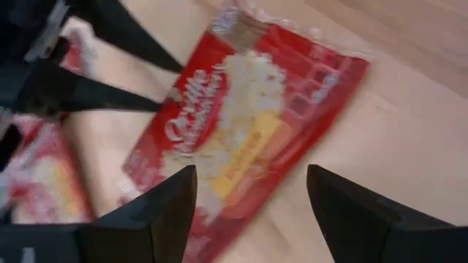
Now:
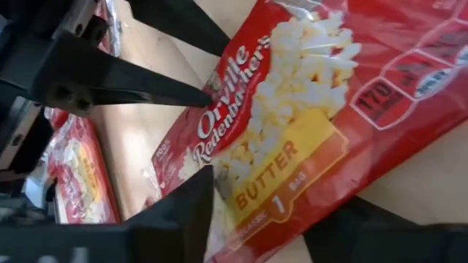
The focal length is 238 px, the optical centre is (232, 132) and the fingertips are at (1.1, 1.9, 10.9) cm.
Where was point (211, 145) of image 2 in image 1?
[188, 144]
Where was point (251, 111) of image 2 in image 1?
[221, 116]
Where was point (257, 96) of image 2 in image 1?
[224, 105]
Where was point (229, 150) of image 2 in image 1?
[207, 145]
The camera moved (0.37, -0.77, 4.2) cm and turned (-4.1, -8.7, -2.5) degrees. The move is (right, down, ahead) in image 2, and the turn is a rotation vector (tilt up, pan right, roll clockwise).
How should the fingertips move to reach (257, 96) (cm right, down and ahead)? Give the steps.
In image 1: (224, 105)
Lens distortion: small
Without the rotation = (224, 105) rotated by (4.1, 8.7, 2.5) degrees = (262, 88)
Disparity in y = 88 − 96 = -8 px, too small to triangulate
Depth by eye ≈ 10.3 cm
Right of the camera = (x − centre x) × depth ÷ focal length = (257 − 232) × 10.3 ÷ 238 = 1.1 cm
Down from the camera = (y − centre y) × depth ÷ focal length = (96 − 132) × 10.3 ÷ 238 = -1.6 cm
Offset = (right, down, depth) − fingertips = (1.1, -1.6, 10.3) − (1.1, 1.9, 10.9) = (0.0, -3.5, -0.6) cm
Between the fingers? no
